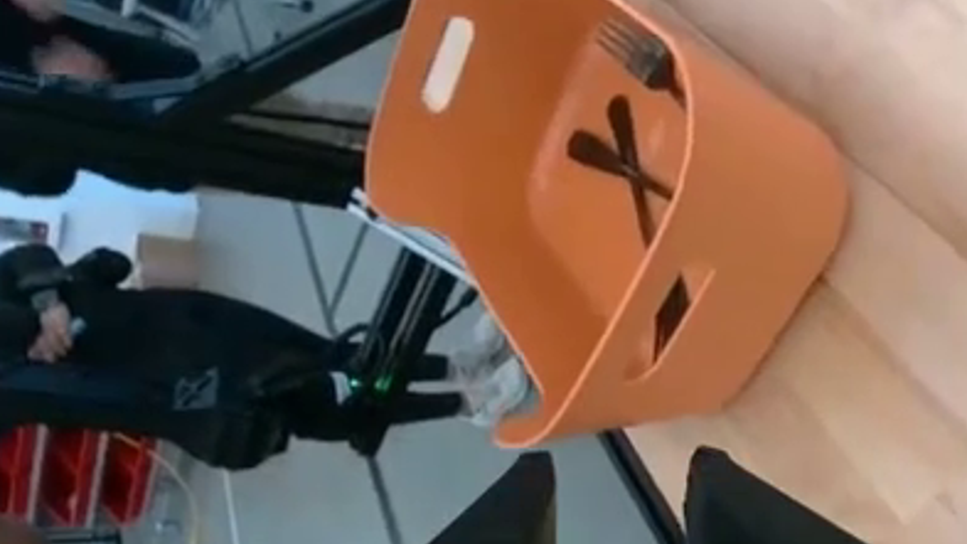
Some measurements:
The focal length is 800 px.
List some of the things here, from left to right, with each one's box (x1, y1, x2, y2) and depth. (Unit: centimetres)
- red storage bin: [39, 431, 111, 527], 489.4 cm
- red storage bin: [101, 433, 157, 524], 501.9 cm
- black utensil: [568, 130, 672, 199], 50.9 cm
- black fork: [595, 20, 686, 106], 46.7 cm
- black utensil: [608, 96, 691, 357], 48.6 cm

